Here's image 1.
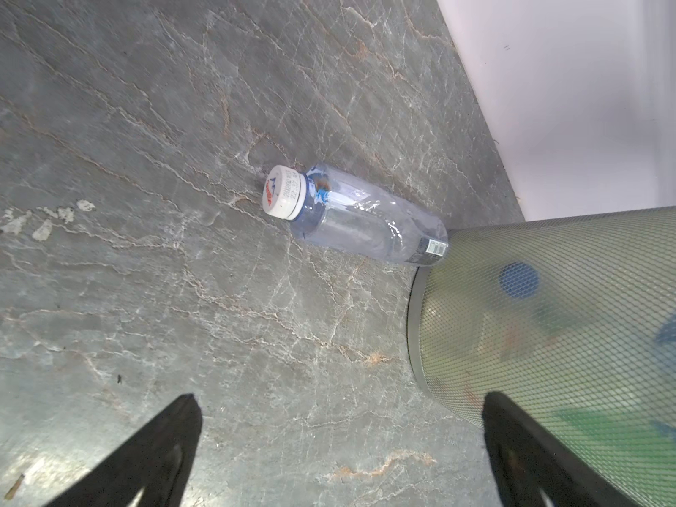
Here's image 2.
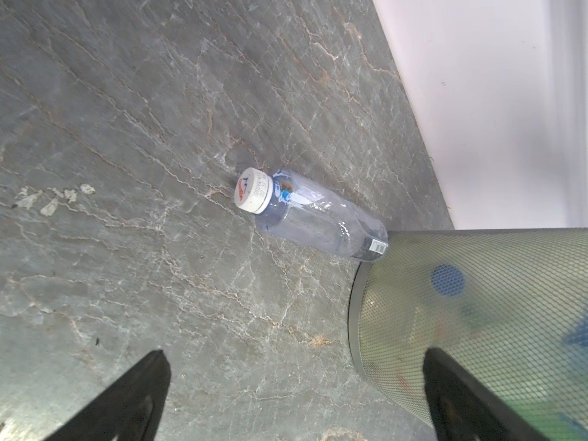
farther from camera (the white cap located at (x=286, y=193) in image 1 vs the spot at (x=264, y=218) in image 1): The spot at (x=264, y=218) in image 1.
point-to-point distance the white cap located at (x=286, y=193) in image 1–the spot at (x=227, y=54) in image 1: 10.6 cm.
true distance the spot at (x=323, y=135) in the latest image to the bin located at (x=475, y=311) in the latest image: 22.2 cm.
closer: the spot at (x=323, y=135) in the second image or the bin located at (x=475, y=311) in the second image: The bin located at (x=475, y=311) in the second image.
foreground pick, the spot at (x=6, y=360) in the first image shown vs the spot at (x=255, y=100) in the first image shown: The spot at (x=6, y=360) in the first image shown.
